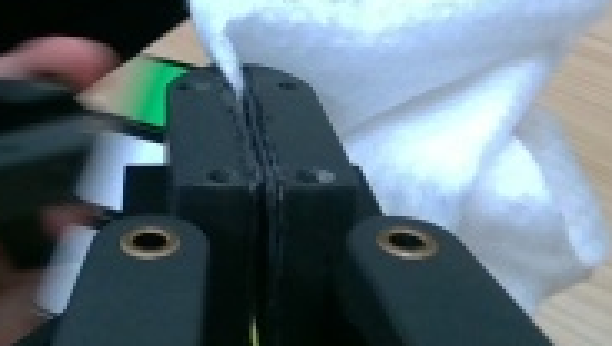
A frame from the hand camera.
> Give me the range from the camera to the spot at pixel (390, 324).
about 0.063 m
> Where along the depth axis is the spot at pixel (304, 277), counting from the camera?
about 0.081 m
> What's the distance from my viewpoint to the spot at pixel (327, 151)?
about 0.085 m
> What's the range from the camera to the spot at pixel (370, 131)?
about 0.119 m
> Work out which of the spot at pixel (354, 274) and the spot at pixel (54, 227) is closer to the camera.
the spot at pixel (354, 274)
> What depth would a depth sensor at the camera report for the spot at pixel (181, 48)?
about 0.447 m
